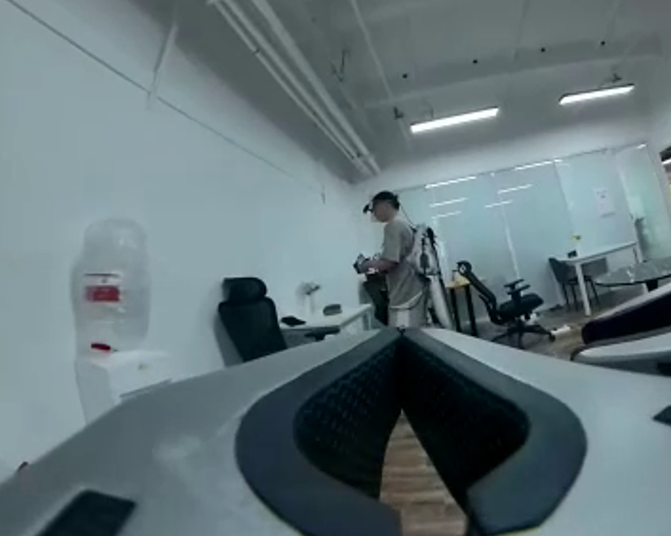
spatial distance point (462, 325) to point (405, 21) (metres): 4.18
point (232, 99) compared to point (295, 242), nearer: point (232, 99)
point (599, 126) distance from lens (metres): 3.16
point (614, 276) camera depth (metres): 1.39
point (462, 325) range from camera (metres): 4.03
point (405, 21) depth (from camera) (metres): 2.35
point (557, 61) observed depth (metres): 2.55
